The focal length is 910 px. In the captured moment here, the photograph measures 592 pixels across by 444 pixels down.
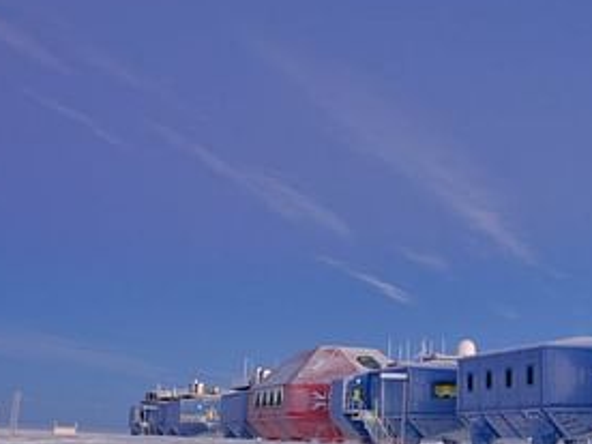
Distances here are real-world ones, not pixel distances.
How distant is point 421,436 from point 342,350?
14195mm

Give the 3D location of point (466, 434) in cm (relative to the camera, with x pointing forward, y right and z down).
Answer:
(6183, 1180, 1477)

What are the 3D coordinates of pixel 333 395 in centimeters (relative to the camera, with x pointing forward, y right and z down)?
(6925, 293, 1326)

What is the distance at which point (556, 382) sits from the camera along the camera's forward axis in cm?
4902

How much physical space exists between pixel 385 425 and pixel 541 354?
16.0 meters

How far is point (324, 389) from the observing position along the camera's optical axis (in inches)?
2824

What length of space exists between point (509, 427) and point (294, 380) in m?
24.4

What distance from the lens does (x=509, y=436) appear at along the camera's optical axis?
54.1 meters

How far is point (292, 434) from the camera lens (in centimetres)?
7417

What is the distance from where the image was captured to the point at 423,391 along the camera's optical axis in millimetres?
62528

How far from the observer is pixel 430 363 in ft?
214

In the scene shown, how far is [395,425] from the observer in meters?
62.8

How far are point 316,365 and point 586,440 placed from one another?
93.5ft

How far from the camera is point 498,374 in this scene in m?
53.7

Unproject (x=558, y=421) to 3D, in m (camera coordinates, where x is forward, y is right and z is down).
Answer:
(48.84, 14.54, 11.13)

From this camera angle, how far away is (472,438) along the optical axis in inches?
2212
